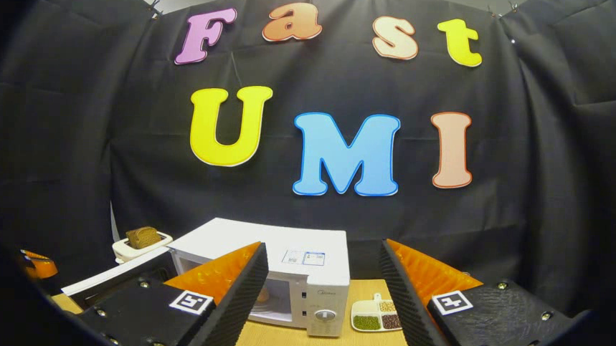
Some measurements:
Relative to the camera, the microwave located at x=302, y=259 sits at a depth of 46.5 centimeters.
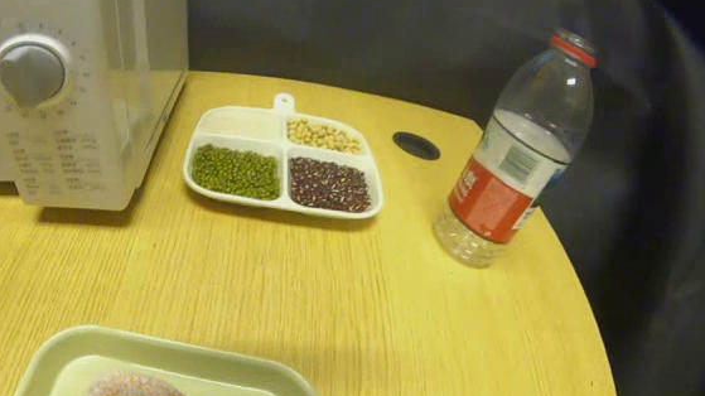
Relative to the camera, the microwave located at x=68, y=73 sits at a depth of 16.4 centimeters.
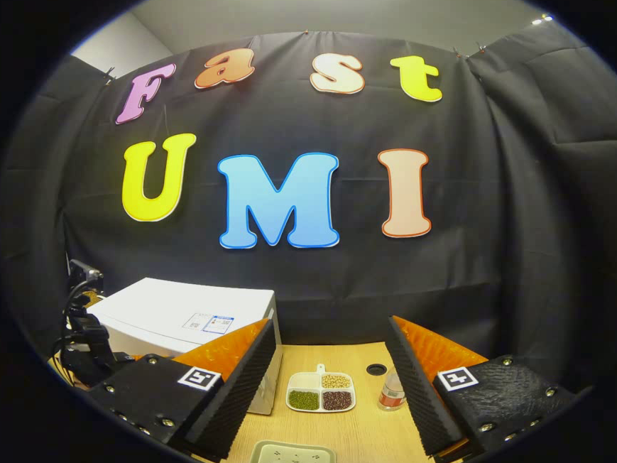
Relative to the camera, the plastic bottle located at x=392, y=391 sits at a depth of 29.4 centimeters.
